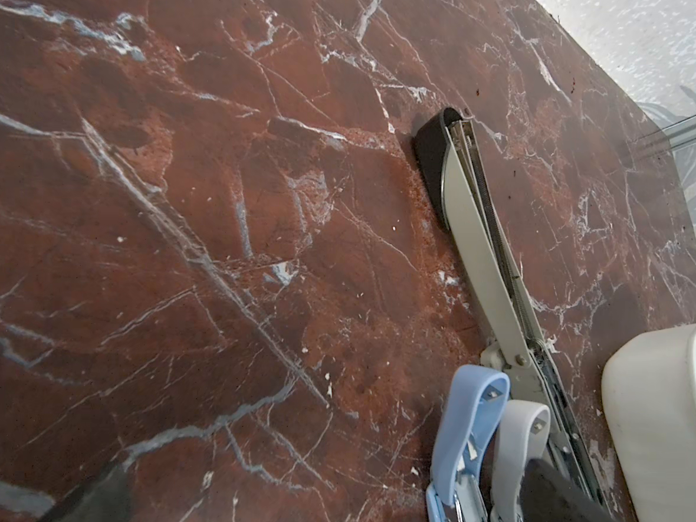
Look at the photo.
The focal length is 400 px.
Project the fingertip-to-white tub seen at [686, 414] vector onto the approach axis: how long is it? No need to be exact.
around 12 cm
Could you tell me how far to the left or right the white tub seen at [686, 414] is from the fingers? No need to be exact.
24 cm to the right
